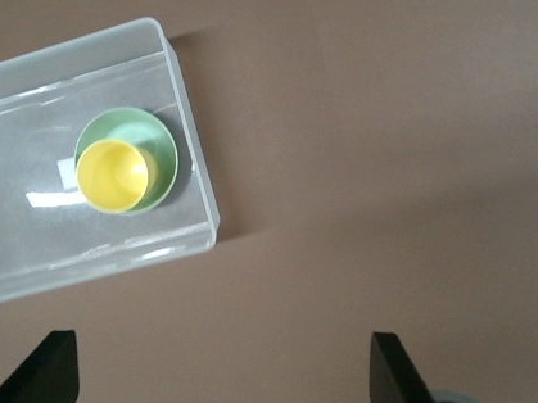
how far is the small yellow plastic cup @ (116, 172) off the gripper line vertically in the hand cam
[mm] A rough figure will do.
=> Up: 31mm.
In which lateral direction, left or right, does the small yellow plastic cup @ (116, 172) sit relative to the gripper?
=> Left.
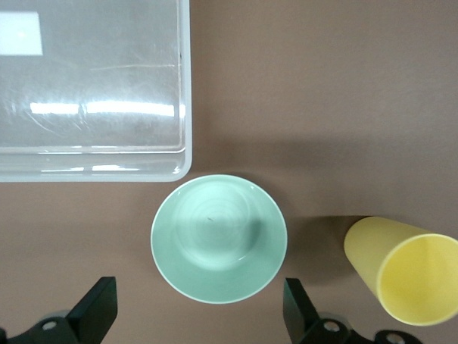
how far is the pale mint-green bowl @ (219, 227) off the gripper line vertically in the hand cam
[mm] A rough figure will do.
=> Up: 7mm.
In which lateral direction, left or right, does the pale mint-green bowl @ (219, 227) sit relative to the gripper?
=> Right.
